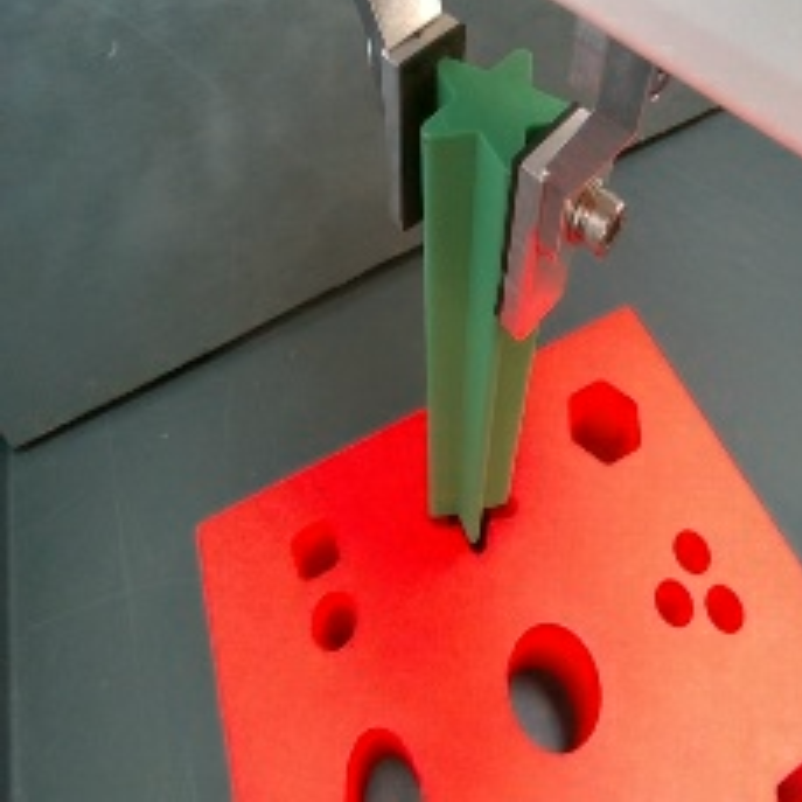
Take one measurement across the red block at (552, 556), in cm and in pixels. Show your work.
Physical span ≈ 25.3 cm
Endpoints: (201, 556), (793, 556)
Span in pixels = 793 - 201 = 592 px
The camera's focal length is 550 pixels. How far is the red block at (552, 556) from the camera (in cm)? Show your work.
Depth = focal length · physical span / span in pixels = 550 · 25.3 / 592 = 23.5 cm
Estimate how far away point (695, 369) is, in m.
0.337
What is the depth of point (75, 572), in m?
0.286
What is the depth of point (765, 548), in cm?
23.2
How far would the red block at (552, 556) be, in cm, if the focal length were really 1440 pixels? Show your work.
Depth = focal length · physical span / span in pixels = 1440 · 25.3 / 592 = 61.5 cm
